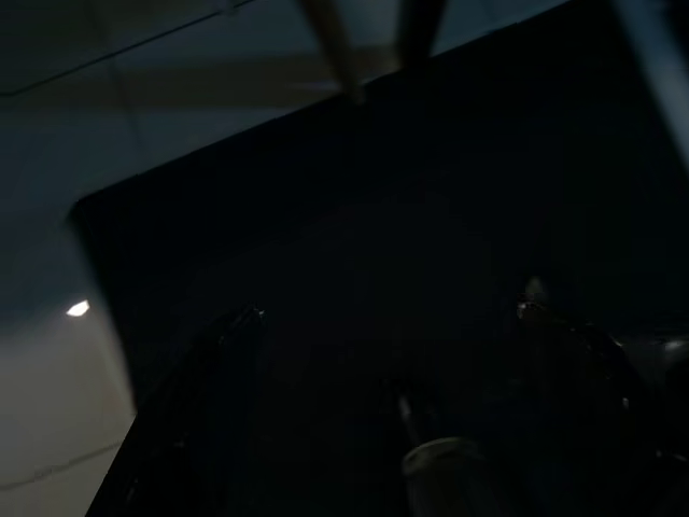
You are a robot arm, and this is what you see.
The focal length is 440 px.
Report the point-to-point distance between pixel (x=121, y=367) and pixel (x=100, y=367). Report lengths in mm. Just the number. 35
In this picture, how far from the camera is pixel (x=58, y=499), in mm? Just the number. 697
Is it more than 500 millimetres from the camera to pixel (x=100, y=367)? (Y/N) Y
